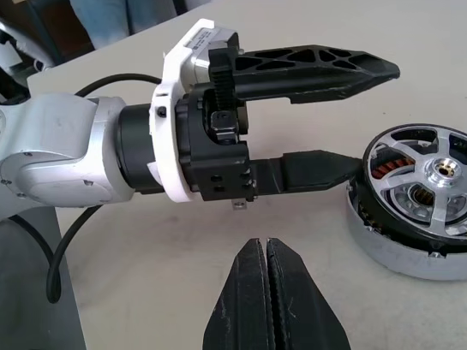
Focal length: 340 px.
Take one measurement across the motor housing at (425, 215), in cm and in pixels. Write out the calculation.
Physical span ≈ 9.1 cm
Endpoints: (425, 123), (425, 279)
Apparent span = 279 - 123 = 156 px
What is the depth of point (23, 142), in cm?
16.1
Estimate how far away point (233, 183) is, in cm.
16.9
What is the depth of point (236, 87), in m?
0.146
